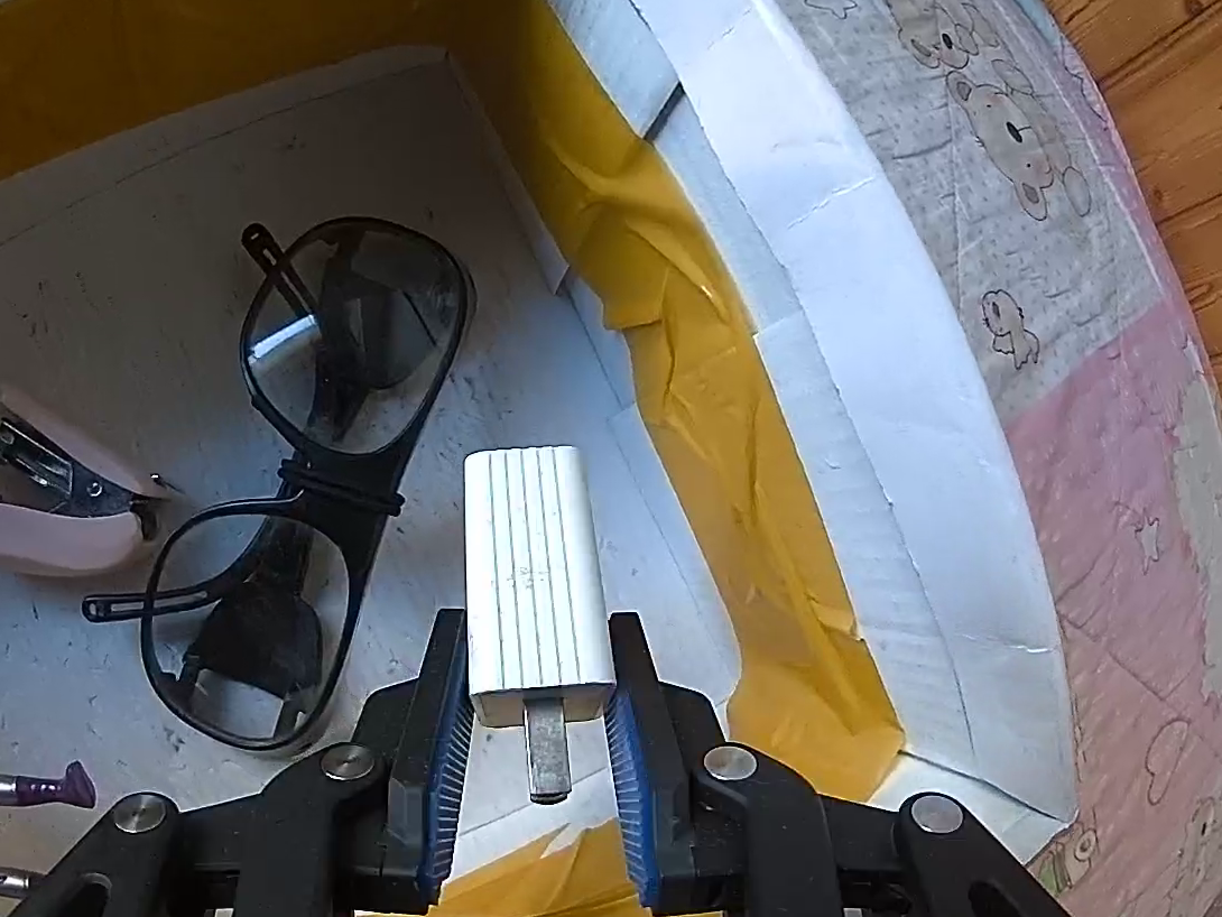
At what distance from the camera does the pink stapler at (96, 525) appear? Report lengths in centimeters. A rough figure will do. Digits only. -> 14
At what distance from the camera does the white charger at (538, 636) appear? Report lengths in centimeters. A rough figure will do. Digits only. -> 10
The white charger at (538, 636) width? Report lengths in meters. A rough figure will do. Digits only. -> 0.02
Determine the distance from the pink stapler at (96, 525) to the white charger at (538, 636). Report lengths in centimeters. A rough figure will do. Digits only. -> 12
